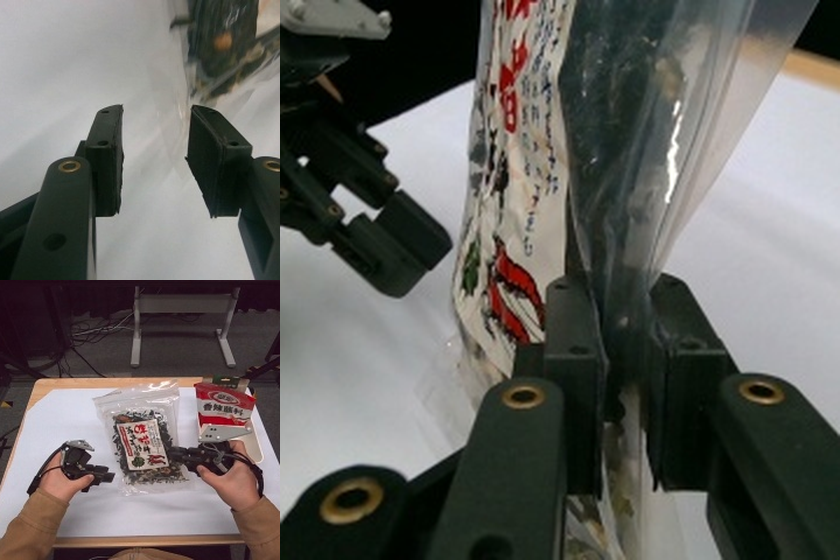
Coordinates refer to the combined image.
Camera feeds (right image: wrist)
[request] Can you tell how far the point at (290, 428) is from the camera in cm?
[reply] 28.4
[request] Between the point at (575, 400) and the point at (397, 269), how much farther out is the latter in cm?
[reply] 15.5
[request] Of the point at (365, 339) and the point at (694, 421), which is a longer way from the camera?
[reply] point at (365, 339)
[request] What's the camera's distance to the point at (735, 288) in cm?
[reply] 29.8
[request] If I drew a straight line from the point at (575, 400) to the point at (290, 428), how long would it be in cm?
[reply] 26.4
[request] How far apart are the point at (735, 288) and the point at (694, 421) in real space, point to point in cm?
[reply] 23.6
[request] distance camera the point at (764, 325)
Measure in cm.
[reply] 27.9
